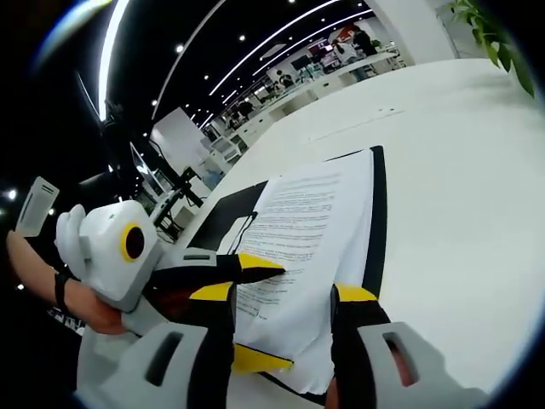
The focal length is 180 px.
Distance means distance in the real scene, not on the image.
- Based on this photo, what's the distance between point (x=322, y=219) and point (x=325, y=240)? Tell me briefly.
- Looks like 3.3 centimeters.
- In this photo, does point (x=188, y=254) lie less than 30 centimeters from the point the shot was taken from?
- Yes.
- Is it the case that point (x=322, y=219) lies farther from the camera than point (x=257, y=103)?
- No.
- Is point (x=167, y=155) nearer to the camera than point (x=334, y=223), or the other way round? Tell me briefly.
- Closer: point (x=334, y=223)
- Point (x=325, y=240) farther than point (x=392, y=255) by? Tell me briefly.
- About 4.8 centimeters further away.
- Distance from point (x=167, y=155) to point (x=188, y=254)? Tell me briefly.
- Around 455.4 centimeters.
